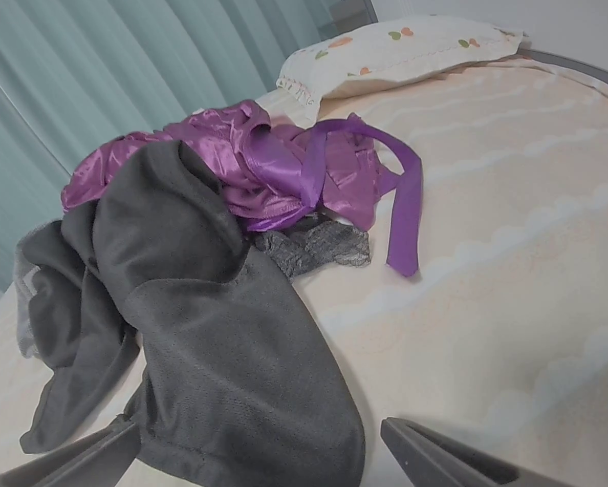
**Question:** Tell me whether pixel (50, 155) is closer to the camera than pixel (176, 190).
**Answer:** No.

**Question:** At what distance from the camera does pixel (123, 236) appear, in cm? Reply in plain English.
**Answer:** 14.8 cm, roughly.

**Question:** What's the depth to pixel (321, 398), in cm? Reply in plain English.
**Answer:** Estimated at 9.7 cm.

